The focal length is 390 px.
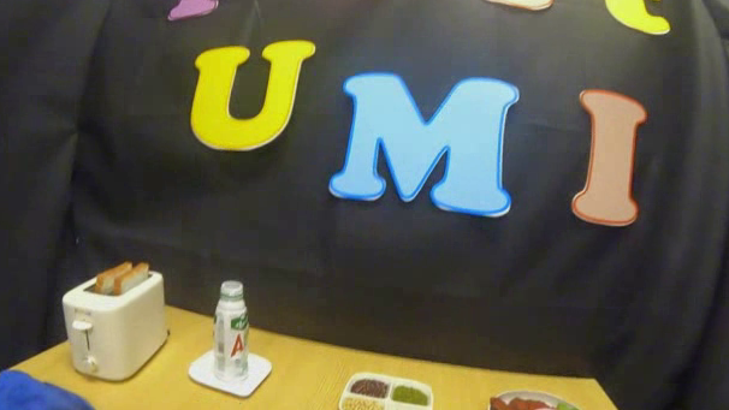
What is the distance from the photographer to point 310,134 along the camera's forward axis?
606 mm

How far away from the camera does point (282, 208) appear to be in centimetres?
61.6

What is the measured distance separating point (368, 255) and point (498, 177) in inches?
9.26

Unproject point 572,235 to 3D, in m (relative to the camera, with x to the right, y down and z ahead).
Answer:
(0.311, 0.039, 0.534)

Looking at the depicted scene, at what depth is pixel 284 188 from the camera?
61.5cm

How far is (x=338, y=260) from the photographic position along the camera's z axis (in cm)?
59.9

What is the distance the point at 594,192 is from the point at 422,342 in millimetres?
377

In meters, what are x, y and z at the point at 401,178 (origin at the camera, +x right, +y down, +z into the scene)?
(0.054, -0.046, 0.578)

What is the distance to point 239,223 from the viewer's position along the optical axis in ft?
2.068

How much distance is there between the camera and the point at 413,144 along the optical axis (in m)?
0.575

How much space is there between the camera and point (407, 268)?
0.579 m

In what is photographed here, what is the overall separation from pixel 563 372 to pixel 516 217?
30.3 cm

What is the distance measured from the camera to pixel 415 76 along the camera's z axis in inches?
22.60

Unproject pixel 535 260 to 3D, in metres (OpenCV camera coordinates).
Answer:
(0.257, 0.085, 0.546)

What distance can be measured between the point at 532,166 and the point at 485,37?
0.803 feet

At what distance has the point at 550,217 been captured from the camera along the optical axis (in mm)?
539

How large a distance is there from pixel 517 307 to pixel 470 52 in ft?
1.487

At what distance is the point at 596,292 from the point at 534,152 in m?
0.263
